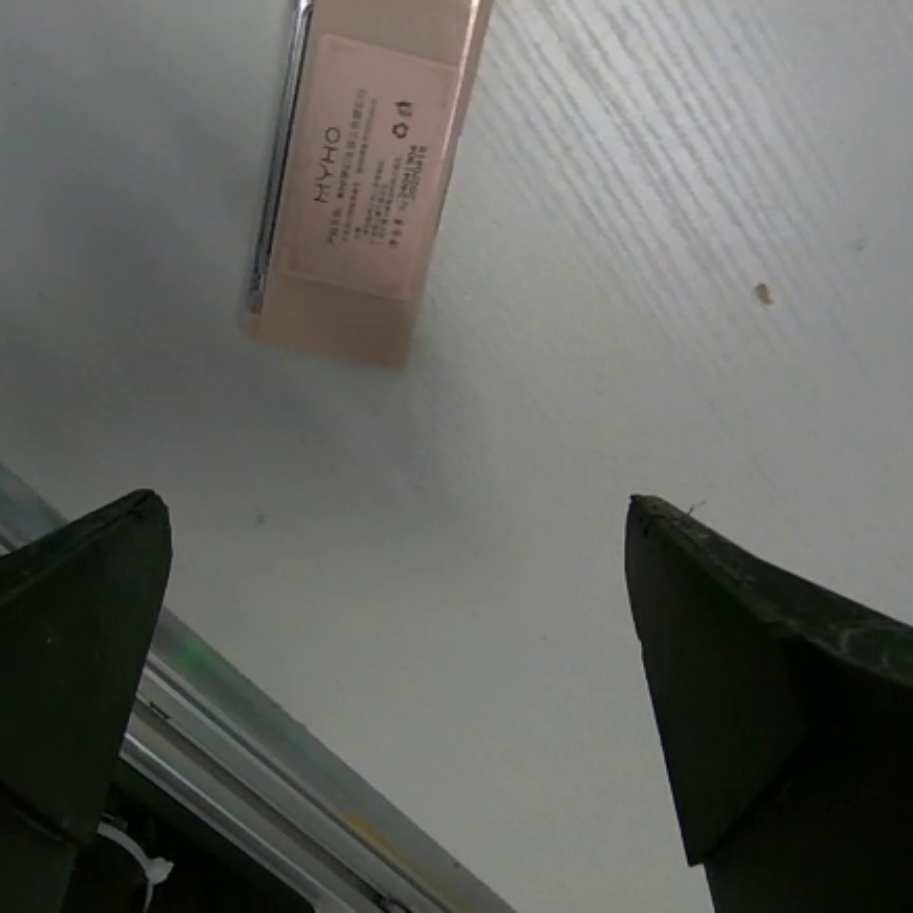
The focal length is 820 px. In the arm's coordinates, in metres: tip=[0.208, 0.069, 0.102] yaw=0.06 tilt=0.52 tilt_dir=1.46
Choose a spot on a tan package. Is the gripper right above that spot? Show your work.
Tan package: pixel (393, 9)
Where the gripper would land: (377, 367)
Error right in the picture ≈ 0.006 m
Error up in the picture ≈ 0.091 m
Picture right, in the arm's axes = (cos(yaw), sin(yaw)) = (cos(0.06), sin(0.06)) = (0.998, 0.060)
Picture up, in the arm's axes = (-sin(yaw), cos(yaw)) = (-0.060, 0.998)
Move = error right * picture right + error up * picture up = 0.006 * (0.998, 0.060) + 0.091 * (-0.060, 0.998) = (0.001, 0.091) m
Target = tip + move = (0.208, 0.069) + (0.001, 0.091) = (0.209, 0.160) m
Distance to move = sqrt(0.001^2 + 0.091^2) = 0.091 m
Lined up (within 0.02 m)? 0.091 >= 0.02, so no
